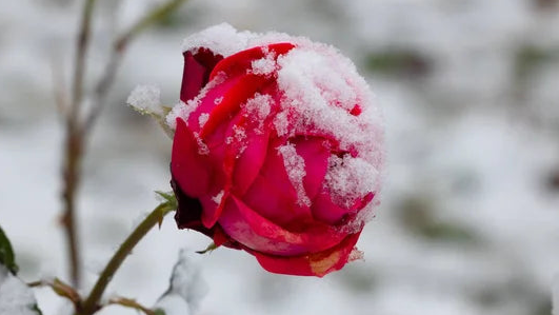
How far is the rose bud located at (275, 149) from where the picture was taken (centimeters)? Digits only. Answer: 22.9
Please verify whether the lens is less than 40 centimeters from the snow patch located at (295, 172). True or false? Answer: True
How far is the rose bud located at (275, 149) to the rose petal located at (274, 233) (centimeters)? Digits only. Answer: 1.6
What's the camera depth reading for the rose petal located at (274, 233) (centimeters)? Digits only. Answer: 22.7
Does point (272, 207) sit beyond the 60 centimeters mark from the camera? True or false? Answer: False
